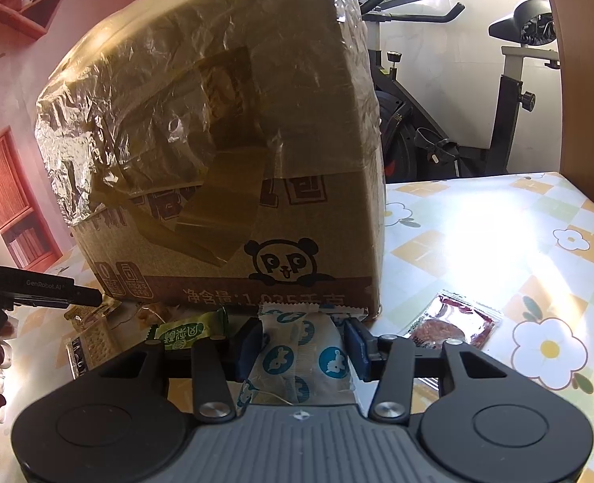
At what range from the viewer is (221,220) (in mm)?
112

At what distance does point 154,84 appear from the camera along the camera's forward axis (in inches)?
5.23

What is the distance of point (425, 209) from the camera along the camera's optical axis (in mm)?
294

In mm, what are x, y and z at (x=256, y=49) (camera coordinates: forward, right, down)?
(113, -18, -87)

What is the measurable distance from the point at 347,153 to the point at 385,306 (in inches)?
4.25

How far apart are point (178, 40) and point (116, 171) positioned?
9.8 cm

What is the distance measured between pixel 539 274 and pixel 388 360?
0.181 metres

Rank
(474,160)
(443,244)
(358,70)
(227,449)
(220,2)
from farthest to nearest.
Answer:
(474,160) → (443,244) → (358,70) → (220,2) → (227,449)

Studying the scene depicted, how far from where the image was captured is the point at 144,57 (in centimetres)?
12.4

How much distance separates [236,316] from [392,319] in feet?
0.364

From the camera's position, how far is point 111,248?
0.723 feet

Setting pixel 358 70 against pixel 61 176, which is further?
pixel 61 176

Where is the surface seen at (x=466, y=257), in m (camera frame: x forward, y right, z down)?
(0.210, 0.136, 0.012)

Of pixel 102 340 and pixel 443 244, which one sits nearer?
pixel 102 340

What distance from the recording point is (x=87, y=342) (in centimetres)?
19.0

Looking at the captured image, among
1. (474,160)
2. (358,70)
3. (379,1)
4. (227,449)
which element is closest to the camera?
(227,449)

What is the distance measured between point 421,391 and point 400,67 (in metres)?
1.381

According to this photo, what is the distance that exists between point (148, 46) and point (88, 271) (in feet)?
1.195

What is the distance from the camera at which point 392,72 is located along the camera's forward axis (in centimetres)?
89.7

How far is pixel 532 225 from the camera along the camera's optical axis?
22.0 centimetres

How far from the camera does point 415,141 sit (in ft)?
2.411

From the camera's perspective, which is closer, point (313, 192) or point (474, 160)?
point (313, 192)

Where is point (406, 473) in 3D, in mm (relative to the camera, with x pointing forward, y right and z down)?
(36, 18, 39)
